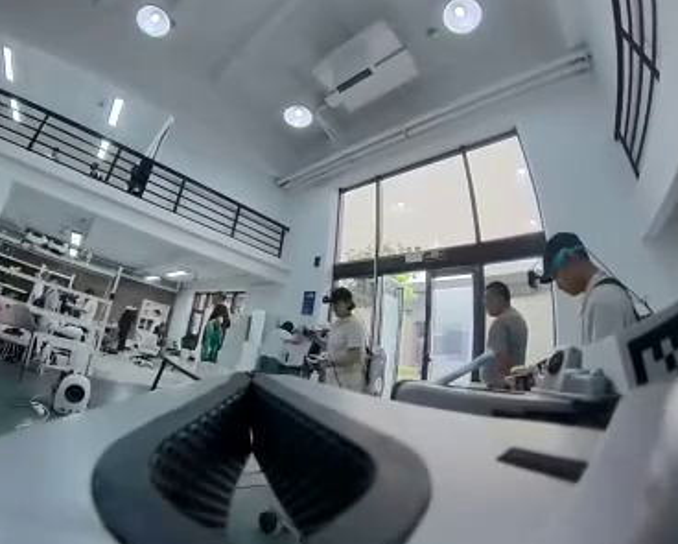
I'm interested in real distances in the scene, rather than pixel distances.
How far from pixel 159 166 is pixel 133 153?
0.511 meters

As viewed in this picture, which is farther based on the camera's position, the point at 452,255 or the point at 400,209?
the point at 400,209

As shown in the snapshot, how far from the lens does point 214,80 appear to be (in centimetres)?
458.0

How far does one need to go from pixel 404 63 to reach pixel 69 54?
6021 millimetres

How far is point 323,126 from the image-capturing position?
5.018 meters

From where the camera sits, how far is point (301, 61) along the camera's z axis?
429.2cm

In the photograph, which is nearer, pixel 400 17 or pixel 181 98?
pixel 400 17

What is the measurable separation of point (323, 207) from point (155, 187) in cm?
337.7

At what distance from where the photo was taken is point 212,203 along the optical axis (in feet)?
16.262

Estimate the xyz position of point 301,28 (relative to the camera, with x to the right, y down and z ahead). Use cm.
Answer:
(-36.2, -409.2, 369.4)

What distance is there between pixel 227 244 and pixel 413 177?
359.4 cm

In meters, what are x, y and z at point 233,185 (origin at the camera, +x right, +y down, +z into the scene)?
(-2.261, -1.905, 5.568)

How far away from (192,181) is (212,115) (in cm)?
180.7

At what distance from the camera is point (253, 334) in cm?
529.8

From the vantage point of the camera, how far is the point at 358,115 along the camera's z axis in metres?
5.221

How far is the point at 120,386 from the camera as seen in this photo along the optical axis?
3116 millimetres

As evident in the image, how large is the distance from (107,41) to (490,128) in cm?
716.2

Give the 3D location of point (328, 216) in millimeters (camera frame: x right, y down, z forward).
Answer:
(-180, -1104, 5586)

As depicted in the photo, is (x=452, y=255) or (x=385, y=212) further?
(x=385, y=212)

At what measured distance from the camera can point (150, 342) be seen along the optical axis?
683.0 cm

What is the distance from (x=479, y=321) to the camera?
151.46 inches
